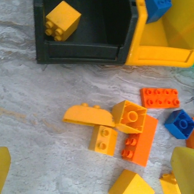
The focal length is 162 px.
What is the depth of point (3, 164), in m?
0.088
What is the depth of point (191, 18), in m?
0.252
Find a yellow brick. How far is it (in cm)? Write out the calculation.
Position in the image: (103, 139)
Edges: (100, 153), (107, 126)
Span in the image = √((107 - 100)² + (153 - 126)²) = 28 px
True span ≈ 3.1 cm
Distance from the camera = focal length × true span / span in the image = 162 × 3.1 / 28 = 17.9 cm
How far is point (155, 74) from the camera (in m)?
0.274
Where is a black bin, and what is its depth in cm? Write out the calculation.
Position in the image: (78, 54)
Edges: (34, 30), (134, 30)
Span in the image = 134 - 34 = 100 px
True span ≈ 11.8 cm
Distance from the camera = focal length × true span / span in the image = 162 × 11.8 / 100 = 19.1 cm
